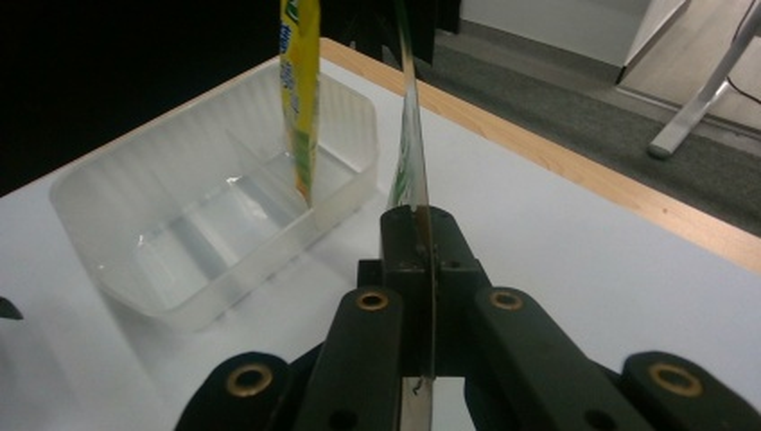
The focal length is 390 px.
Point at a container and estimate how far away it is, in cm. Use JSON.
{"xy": [185, 216], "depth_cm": 38.2}
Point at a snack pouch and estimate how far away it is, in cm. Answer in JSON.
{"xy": [297, 105], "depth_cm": 26.6}
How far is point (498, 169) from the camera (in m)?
0.392
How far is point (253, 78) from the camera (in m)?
0.370
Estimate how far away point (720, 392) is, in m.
0.051
